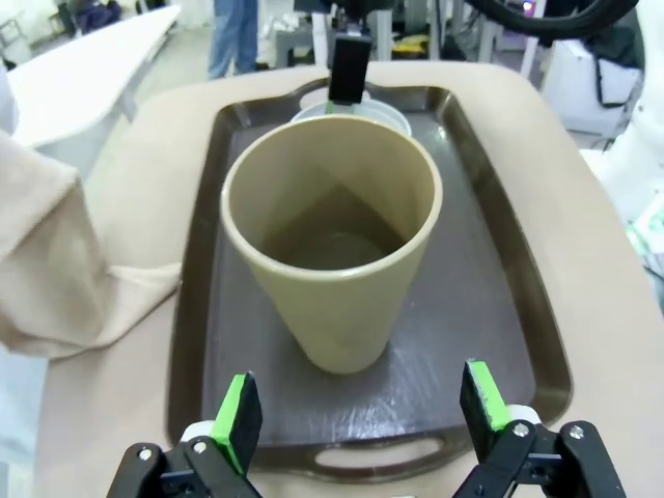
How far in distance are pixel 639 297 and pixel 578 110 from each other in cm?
190.4

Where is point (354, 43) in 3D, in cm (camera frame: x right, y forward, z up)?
(1.2, 26.1, 18.0)

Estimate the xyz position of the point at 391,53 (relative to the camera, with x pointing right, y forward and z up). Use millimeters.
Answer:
(274, 1746, 1141)

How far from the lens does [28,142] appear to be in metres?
0.50

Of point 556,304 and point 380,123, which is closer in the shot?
point 380,123

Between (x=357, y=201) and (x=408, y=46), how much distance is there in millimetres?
2055

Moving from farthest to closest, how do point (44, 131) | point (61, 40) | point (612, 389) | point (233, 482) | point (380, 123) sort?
point (61, 40), point (44, 131), point (612, 389), point (380, 123), point (233, 482)

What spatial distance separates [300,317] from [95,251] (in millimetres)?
249

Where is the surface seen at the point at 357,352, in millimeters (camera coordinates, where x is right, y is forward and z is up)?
(10, 211, -47)

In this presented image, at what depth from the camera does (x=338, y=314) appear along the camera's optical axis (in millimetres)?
152

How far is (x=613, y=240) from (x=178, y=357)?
42.6 centimetres

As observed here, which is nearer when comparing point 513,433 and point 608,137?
point 513,433

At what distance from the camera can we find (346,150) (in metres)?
0.19

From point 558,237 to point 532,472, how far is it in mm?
305

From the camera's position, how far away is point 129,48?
668mm

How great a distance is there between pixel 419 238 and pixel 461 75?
0.48 metres

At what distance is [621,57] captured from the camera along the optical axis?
51.17 inches

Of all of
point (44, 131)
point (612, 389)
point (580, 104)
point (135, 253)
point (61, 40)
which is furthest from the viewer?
point (61, 40)

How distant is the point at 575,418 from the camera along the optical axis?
0.24 meters

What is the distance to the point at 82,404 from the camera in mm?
249

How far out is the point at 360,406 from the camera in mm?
252

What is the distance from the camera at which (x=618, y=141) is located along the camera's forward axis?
0.48 m

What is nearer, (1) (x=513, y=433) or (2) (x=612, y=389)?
(1) (x=513, y=433)
